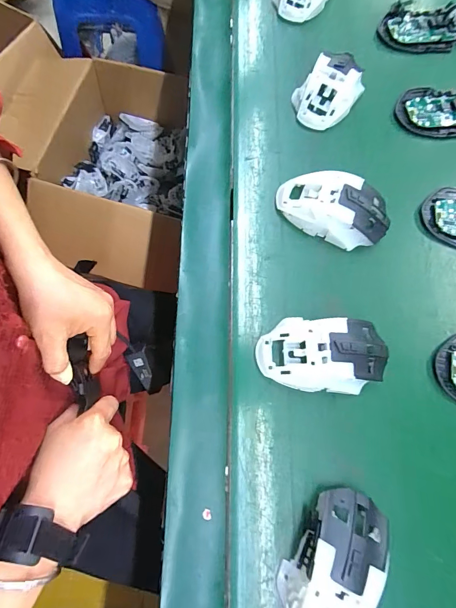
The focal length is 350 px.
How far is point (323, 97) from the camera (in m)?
0.392
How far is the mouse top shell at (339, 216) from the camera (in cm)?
36.1
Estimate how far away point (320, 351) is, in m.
0.295
